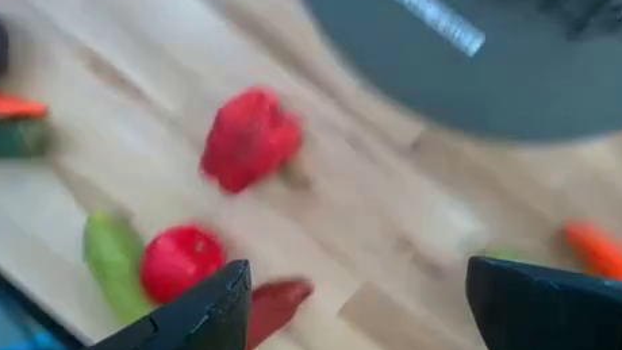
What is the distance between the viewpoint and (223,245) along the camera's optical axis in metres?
0.373

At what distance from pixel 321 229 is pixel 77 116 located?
232 mm

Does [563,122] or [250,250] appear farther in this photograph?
[250,250]

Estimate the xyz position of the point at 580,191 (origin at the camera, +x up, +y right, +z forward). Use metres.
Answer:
(-0.012, 0.201, 0.320)

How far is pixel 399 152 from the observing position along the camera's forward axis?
0.340 meters

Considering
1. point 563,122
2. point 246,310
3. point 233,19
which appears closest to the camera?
point 246,310

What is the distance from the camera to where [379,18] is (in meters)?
0.331

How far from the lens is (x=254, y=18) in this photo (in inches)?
13.74

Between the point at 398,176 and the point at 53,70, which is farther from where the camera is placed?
the point at 53,70

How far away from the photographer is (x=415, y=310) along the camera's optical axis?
13.81 inches

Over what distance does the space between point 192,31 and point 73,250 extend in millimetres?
225

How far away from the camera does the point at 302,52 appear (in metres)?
0.345

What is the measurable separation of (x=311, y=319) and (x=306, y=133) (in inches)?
6.17

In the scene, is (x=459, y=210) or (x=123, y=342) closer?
(x=123, y=342)

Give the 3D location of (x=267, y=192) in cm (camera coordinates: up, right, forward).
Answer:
(-1.5, -3.6, 36.2)

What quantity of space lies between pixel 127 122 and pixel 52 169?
0.288 ft

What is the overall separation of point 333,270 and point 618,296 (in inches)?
11.96

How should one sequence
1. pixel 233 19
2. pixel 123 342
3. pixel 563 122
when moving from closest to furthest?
pixel 123 342, pixel 563 122, pixel 233 19

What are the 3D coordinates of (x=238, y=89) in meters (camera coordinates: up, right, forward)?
(0.068, -0.058, 0.357)

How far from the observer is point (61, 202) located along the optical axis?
39.7 cm

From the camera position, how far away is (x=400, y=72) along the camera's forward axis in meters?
0.332

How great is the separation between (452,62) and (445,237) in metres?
0.132

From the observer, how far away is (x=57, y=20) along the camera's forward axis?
379 mm
